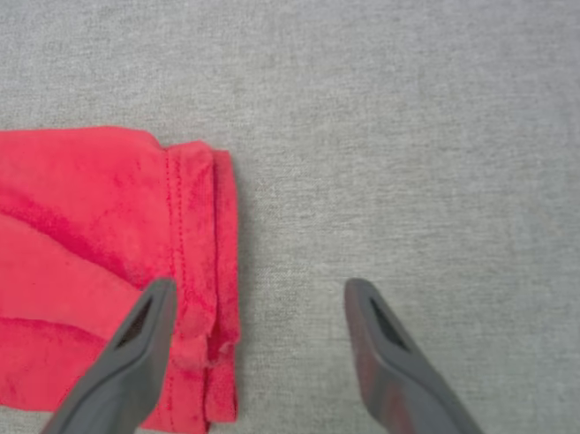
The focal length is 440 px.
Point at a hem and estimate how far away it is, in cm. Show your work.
Position in the image: (197, 243)
Opposite edges: (174, 431), (198, 142)
Span in the image = √((198 - 174)² + (431 - 142)²) = 290 px
Actual span ≈ 11.7 cm
Depth = focal length · actual span / span in the image = 440 · 11.7 / 290 = 17.8 cm
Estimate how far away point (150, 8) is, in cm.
23.3
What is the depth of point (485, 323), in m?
0.169
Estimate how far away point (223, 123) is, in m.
0.204
